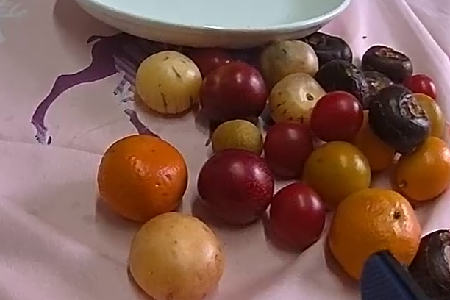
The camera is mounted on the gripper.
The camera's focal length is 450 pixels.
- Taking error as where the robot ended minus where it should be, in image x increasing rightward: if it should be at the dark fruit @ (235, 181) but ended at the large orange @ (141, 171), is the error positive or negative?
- Negative
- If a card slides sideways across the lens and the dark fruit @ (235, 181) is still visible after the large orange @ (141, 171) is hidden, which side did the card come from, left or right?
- Left
